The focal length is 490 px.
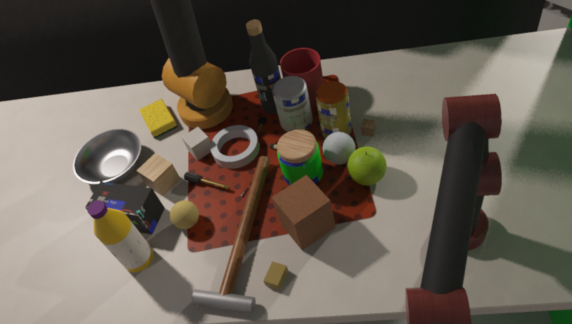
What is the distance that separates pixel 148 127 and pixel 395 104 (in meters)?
0.58

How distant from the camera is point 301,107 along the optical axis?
41.25 inches

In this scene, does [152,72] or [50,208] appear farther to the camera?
[152,72]

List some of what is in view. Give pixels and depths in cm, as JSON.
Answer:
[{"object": "block", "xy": [197, 143], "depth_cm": 107.5}, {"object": "bottle", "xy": [120, 237], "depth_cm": 86.3}]

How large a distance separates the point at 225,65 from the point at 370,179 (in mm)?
755

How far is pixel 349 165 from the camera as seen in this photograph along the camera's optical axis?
0.96 m

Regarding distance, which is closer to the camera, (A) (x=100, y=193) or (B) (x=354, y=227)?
(B) (x=354, y=227)

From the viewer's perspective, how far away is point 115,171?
1.12m

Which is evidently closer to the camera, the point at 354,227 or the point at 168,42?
the point at 354,227

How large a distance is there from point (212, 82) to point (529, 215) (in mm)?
695

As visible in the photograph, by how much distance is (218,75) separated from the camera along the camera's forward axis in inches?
43.33

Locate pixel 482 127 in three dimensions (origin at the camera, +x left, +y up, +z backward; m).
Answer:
(-0.286, 0.050, -0.713)

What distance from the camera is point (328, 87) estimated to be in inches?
39.48

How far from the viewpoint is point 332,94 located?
3.242 ft

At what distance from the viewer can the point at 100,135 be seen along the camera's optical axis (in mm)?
1155

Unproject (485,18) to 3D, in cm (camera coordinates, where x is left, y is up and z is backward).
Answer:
(-56.2, 40.4, -138.5)

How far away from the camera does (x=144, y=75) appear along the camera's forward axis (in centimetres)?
155.7

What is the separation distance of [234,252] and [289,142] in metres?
0.23
